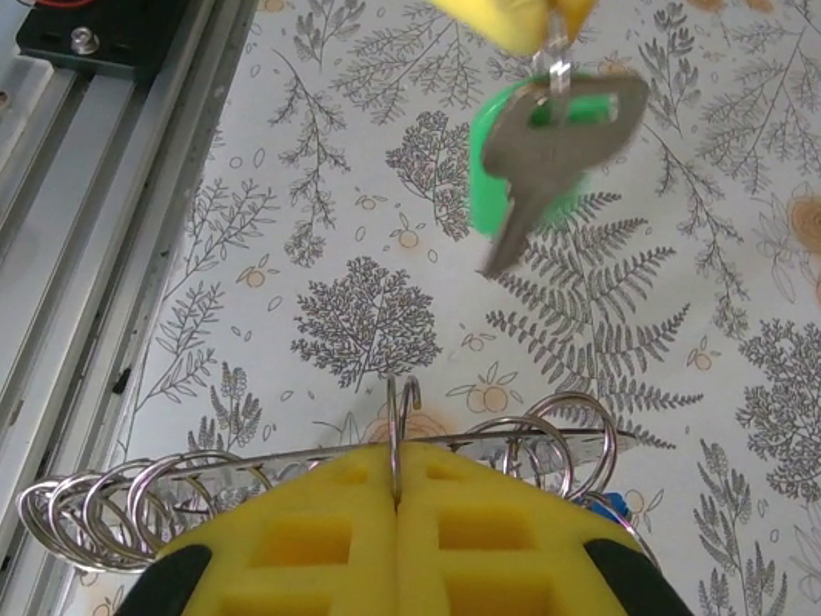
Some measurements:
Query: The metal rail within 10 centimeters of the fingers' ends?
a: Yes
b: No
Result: b
